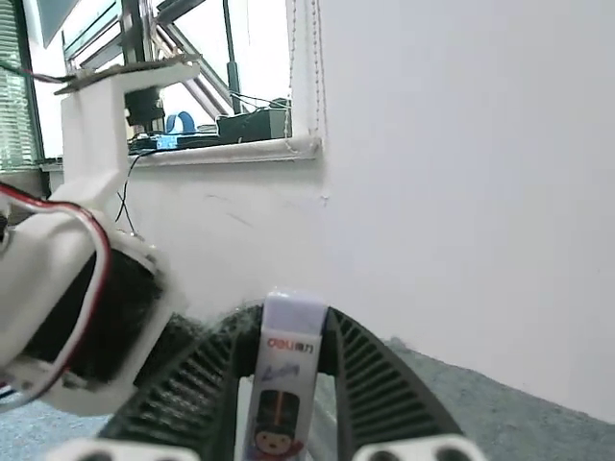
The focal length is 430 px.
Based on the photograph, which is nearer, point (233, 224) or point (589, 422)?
point (589, 422)

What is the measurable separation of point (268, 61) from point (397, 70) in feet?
1.724

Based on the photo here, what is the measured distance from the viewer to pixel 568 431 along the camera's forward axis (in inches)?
16.15

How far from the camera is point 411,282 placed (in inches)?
22.60

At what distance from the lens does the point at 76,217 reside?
0.122 meters

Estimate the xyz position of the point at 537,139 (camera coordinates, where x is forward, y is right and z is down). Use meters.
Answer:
(0.434, 0.220, -0.091)

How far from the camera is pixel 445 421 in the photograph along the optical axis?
0.273ft

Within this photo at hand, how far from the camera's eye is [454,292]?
0.529 m

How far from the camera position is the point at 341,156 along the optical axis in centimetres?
63.6

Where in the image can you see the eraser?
(282, 394)

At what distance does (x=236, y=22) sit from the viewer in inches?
41.34

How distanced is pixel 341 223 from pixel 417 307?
16.9 cm

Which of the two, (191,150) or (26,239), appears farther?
(191,150)

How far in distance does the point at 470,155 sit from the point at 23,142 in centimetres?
271.9

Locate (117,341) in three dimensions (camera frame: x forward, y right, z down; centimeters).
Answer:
(12.8, -5.9, 3.2)

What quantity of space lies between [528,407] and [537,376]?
3.7 cm

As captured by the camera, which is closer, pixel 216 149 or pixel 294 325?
pixel 294 325

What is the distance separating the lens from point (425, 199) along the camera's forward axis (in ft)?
1.773
